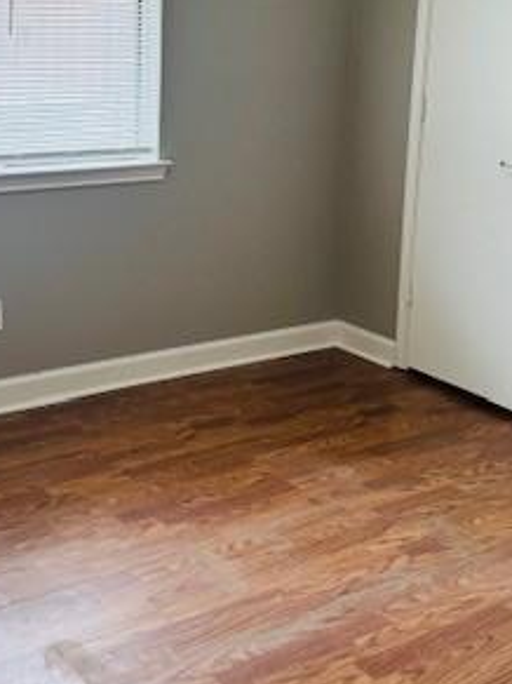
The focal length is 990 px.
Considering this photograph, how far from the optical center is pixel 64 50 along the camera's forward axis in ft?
11.2

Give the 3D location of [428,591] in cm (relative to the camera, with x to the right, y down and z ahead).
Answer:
(43, 62, 268)

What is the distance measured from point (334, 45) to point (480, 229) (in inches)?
40.2

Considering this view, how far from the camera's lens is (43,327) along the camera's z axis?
12.0 ft

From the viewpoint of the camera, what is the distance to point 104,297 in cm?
378

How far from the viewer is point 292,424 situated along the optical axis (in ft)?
12.1

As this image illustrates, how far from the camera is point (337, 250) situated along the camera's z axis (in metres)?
4.46

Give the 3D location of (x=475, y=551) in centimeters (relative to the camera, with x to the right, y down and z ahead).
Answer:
(59, 56, 289)

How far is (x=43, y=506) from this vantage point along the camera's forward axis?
299 centimetres

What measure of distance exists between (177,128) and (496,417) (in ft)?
5.28

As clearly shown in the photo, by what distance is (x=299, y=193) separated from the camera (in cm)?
425

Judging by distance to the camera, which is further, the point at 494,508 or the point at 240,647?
the point at 494,508

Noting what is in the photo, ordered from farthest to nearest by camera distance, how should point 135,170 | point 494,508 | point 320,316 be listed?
1. point 320,316
2. point 135,170
3. point 494,508

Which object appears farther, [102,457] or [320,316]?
[320,316]

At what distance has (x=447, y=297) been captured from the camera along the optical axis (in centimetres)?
401

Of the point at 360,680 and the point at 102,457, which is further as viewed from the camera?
the point at 102,457

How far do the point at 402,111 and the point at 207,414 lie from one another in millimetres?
1469

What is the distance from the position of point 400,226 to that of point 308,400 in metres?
0.84

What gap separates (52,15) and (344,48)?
1381mm

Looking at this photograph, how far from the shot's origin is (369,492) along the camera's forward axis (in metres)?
3.20

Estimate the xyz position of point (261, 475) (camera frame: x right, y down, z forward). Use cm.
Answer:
(1, 42, 327)

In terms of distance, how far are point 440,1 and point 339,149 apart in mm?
799

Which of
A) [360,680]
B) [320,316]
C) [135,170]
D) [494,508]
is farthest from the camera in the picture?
[320,316]
